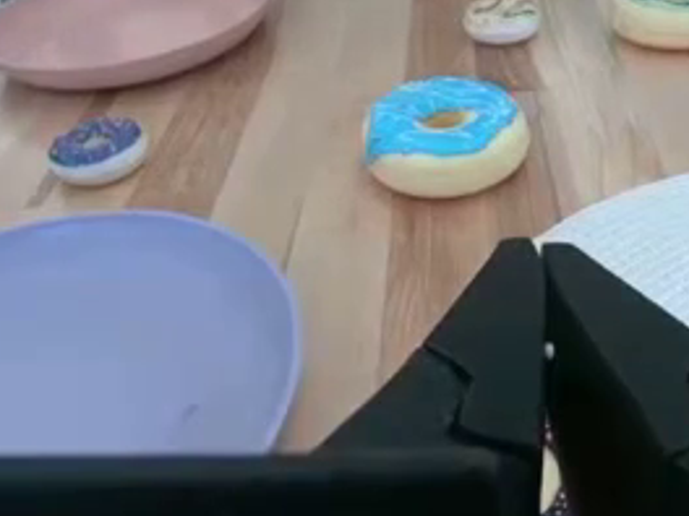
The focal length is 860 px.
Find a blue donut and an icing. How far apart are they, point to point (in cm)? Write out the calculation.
Blue donut: pixel (103, 136), depth ≈ 45.3 cm
Icing: pixel (439, 118), depth ≈ 42.6 cm
Gap across the image ≈ 18.0 cm
Depth gap = 45.3 - 42.6 = 2.7 cm
Straight-line distance = √(gap across the image² + depth gap²) = √(18.0² + 2.7²) = 18.2 cm
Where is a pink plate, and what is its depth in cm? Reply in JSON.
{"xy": [131, 19], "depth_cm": 61.7}
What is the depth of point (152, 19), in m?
0.614
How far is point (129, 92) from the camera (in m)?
0.528
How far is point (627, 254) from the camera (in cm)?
36.0
